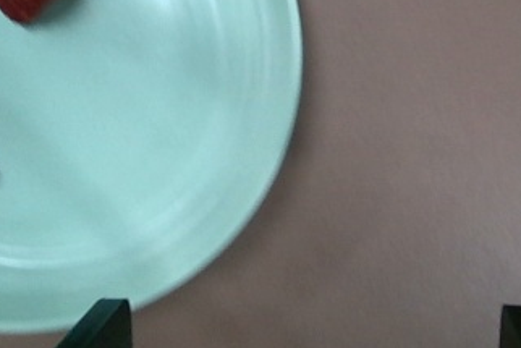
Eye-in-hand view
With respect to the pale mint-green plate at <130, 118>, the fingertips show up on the right side of the frame.
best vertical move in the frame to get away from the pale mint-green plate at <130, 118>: down
